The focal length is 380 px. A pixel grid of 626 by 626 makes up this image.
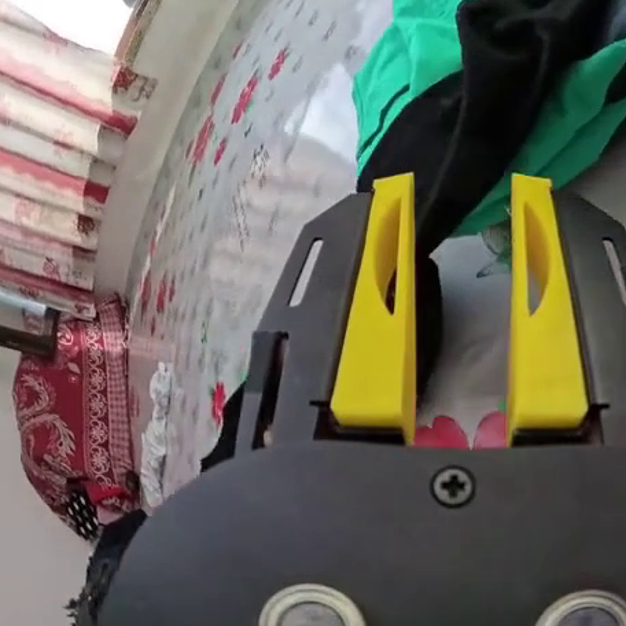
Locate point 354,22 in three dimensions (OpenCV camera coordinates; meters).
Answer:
(0.040, -0.463, 0.502)

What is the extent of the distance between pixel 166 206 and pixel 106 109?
517 millimetres

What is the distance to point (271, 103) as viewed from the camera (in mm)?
742

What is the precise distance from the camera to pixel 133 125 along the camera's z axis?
60.10 inches

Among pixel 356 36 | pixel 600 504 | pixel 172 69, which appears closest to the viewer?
pixel 600 504

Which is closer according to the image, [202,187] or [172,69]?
[202,187]

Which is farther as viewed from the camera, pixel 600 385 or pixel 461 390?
pixel 461 390

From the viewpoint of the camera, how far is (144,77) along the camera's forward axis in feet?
4.533

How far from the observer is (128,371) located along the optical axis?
6.367 feet

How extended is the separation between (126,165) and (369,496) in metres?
1.942

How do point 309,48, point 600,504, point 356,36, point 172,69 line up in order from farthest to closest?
point 172,69, point 309,48, point 356,36, point 600,504

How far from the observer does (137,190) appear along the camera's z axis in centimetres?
177.5

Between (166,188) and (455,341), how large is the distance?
1.624 meters

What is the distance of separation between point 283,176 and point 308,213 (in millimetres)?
133

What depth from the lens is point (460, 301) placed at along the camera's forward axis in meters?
0.291

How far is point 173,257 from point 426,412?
1.127 metres

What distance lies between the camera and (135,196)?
1.800 m

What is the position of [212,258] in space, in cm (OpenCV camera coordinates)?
(-23.2, -11.3, 88.5)

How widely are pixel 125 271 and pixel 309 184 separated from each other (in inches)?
74.70

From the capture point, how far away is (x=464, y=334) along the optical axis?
11.29 inches

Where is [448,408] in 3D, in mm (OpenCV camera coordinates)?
(103, 81, 300)

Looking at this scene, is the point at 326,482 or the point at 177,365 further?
the point at 177,365

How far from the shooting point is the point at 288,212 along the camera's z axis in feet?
1.904
